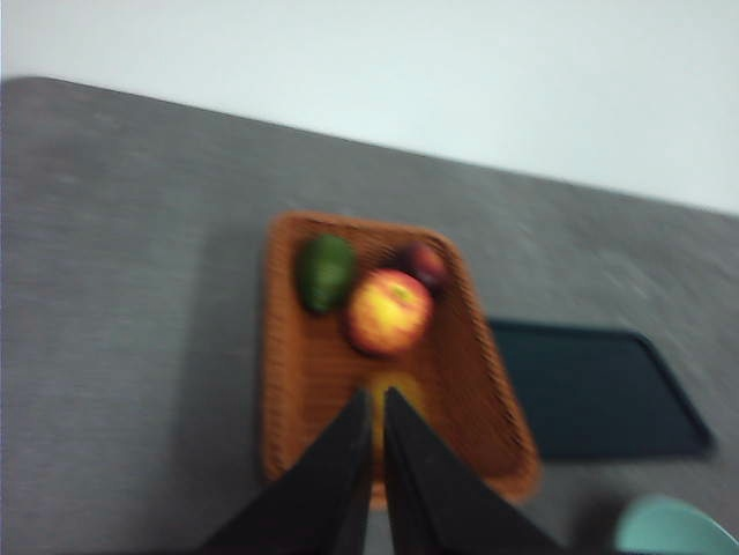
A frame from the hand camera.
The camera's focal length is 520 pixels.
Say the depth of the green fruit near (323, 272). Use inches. 18.2
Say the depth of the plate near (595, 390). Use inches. 21.3
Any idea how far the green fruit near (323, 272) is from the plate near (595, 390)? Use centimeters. 30.7
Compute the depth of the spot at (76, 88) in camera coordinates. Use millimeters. 674
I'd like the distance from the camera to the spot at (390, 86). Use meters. 0.742
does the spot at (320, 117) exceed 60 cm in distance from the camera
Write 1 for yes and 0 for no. 1
